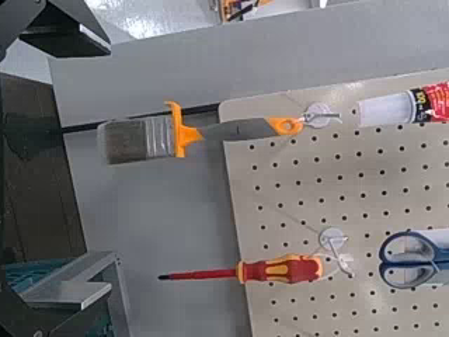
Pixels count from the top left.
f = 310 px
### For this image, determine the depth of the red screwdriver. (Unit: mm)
Close to 350 millimetres.

